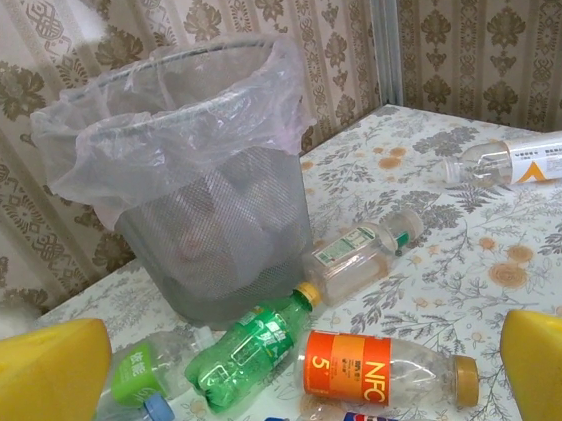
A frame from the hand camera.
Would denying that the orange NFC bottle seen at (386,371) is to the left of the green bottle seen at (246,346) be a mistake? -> no
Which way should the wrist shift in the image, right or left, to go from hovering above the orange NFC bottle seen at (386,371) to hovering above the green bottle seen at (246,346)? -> left
